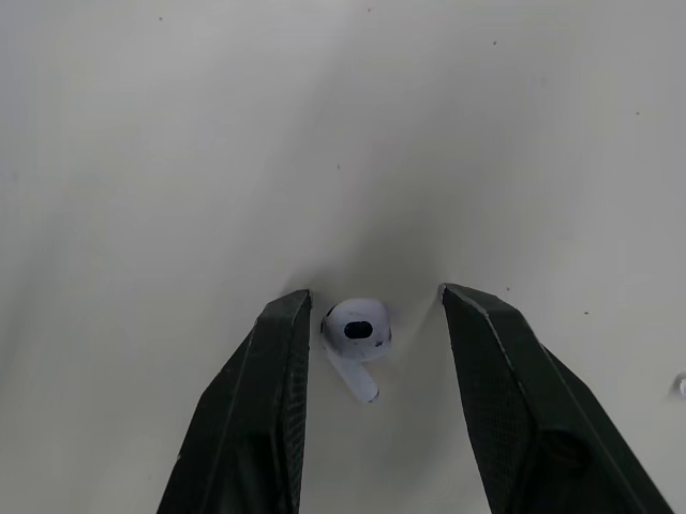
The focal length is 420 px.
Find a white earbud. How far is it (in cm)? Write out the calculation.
Position in the image: (354, 329)
Endpoints: (327, 350), (386, 350)
Size in the image = 386 - 327 = 59 px
Real size ≈ 1.5 cm
Depth = focal length × real size / size in the image = 420 × 1.5 / 59 = 10.7 cm
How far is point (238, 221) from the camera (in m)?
0.095
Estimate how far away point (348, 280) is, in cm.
9.9
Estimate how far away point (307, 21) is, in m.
0.083
